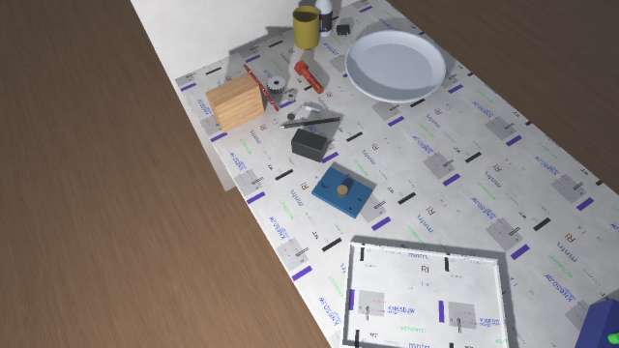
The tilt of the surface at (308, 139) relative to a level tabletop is 0°.
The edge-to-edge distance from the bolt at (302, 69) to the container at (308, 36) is 7 centimeters.
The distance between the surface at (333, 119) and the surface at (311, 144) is 12 centimeters.
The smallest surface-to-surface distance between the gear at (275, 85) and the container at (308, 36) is 13 centimeters.
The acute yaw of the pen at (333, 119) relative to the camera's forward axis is 84°.
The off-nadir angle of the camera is 30°.
